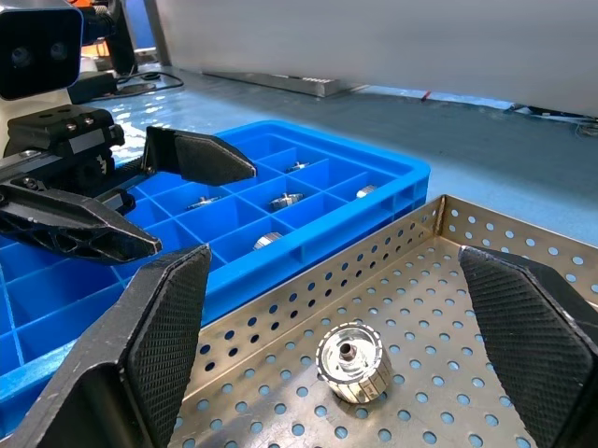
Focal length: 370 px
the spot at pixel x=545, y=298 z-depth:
7cm.
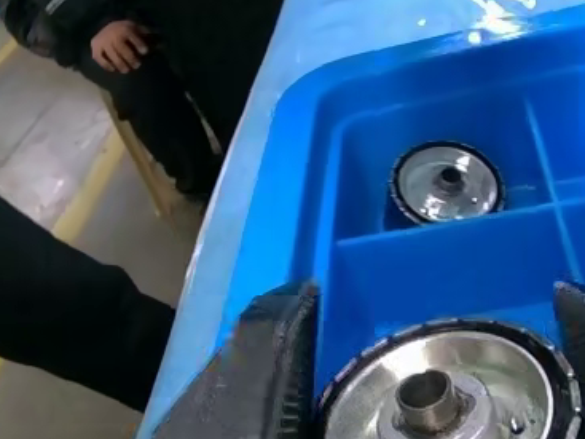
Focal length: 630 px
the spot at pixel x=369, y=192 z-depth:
19cm.
